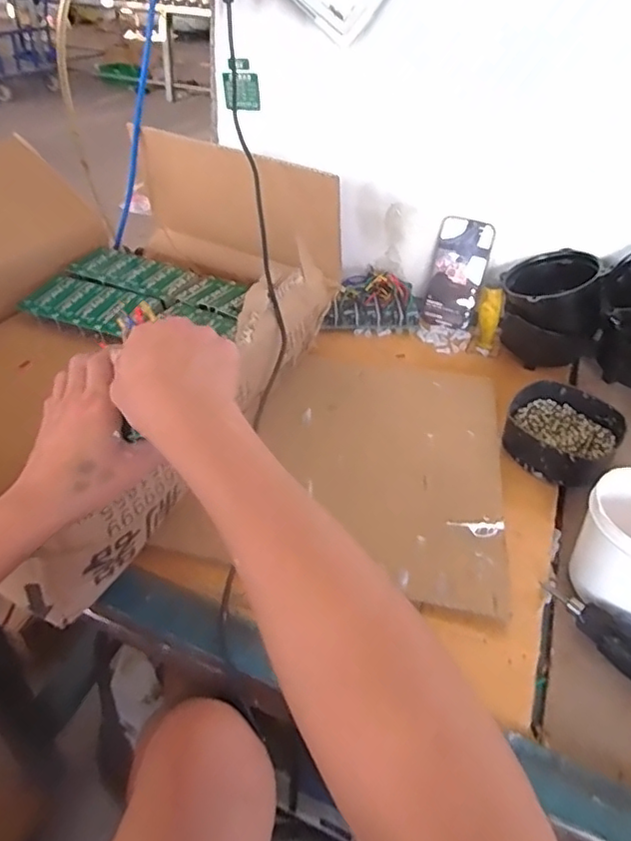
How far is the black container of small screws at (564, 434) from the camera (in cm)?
66.2
